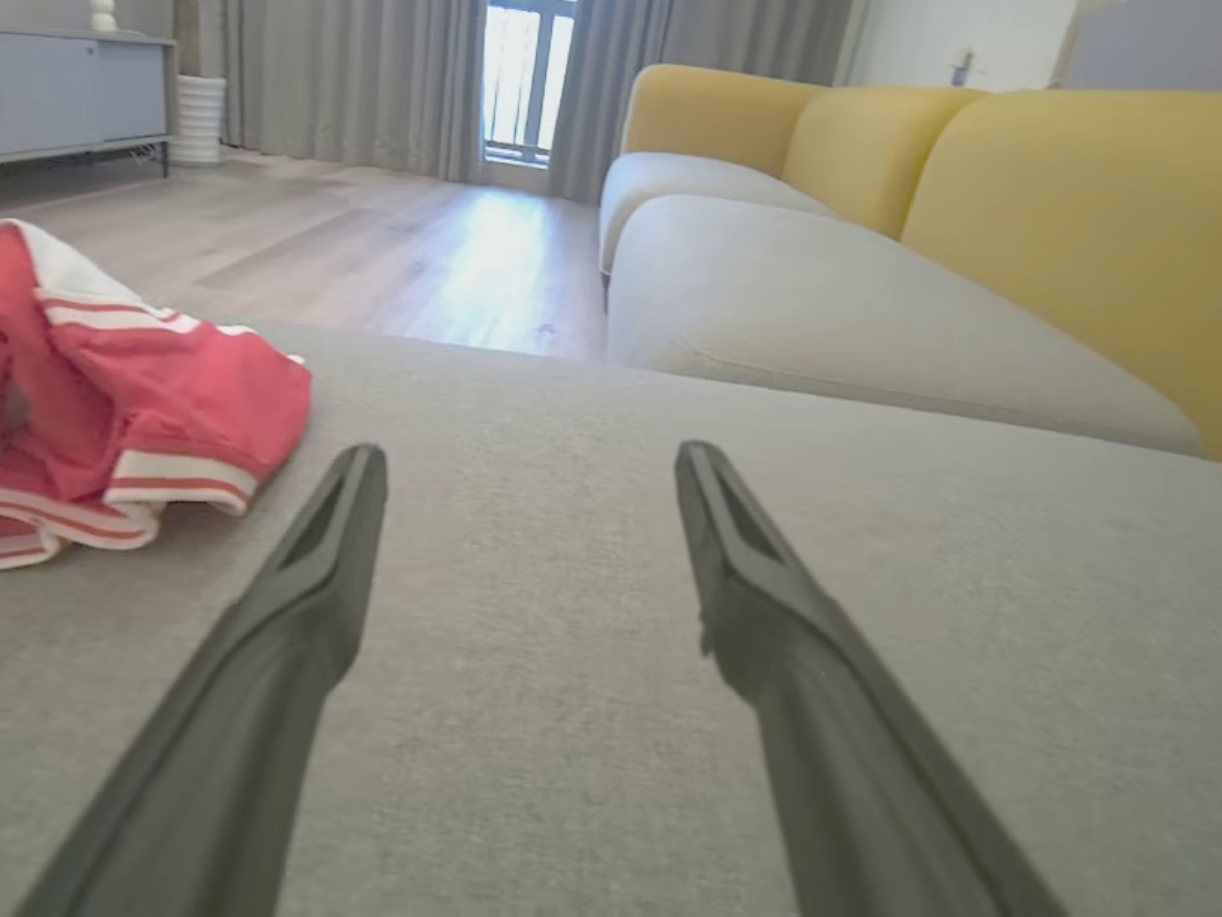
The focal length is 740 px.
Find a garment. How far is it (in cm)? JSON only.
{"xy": [88, 410], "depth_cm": 25.7}
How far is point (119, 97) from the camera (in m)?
2.44
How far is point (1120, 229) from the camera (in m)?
0.94
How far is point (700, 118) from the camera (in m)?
2.75
